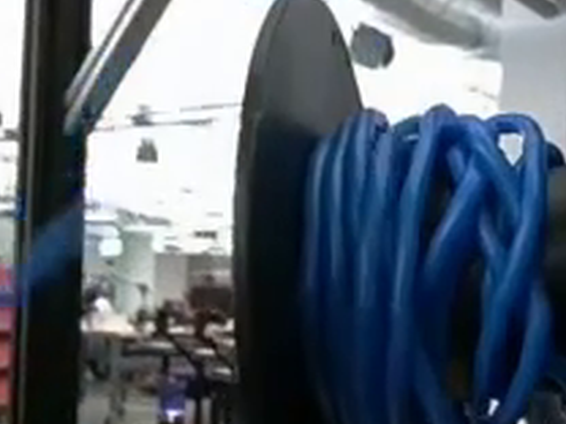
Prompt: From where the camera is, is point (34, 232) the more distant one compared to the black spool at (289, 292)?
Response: yes

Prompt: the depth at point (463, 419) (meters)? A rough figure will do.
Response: 0.10

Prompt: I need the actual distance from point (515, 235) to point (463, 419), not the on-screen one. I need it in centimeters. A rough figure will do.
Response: 2

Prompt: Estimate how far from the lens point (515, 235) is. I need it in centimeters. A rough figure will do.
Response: 10

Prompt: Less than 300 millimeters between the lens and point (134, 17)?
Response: no

